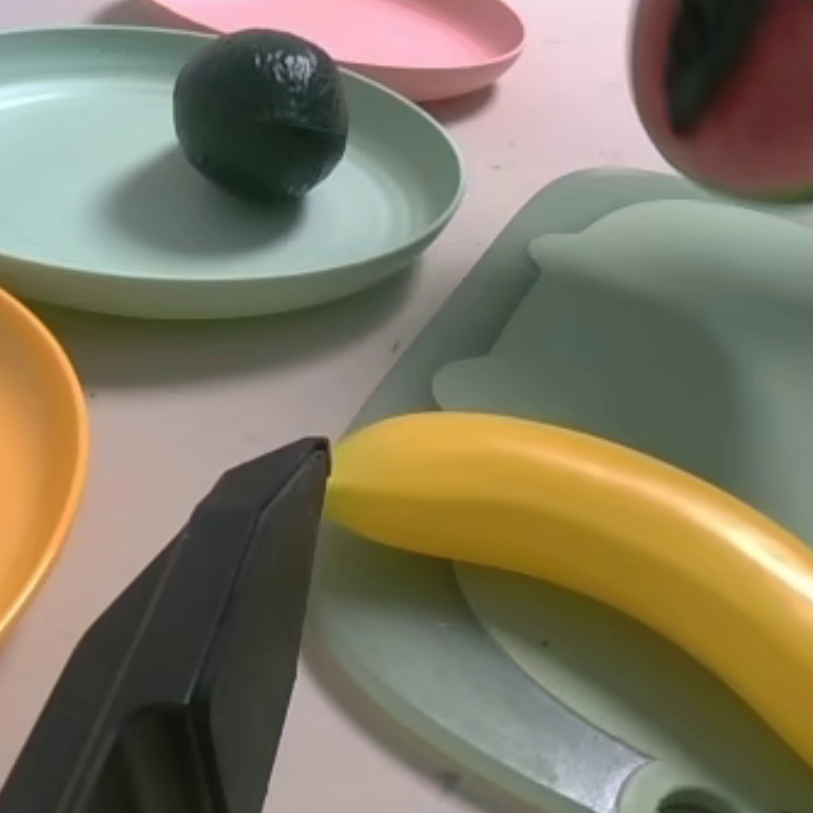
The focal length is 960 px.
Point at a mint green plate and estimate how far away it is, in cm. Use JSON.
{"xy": [25, 159], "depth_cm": 31.8}
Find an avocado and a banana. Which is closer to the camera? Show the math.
Avocado: at (259, 98), depth ~ 29.9 cm
Banana: at (565, 507), depth ~ 19.4 cm
Compare the depths: 19.4 < 29.9
Closer to the camera: banana
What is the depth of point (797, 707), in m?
0.180
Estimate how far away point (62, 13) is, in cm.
43.8
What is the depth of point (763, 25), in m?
0.283
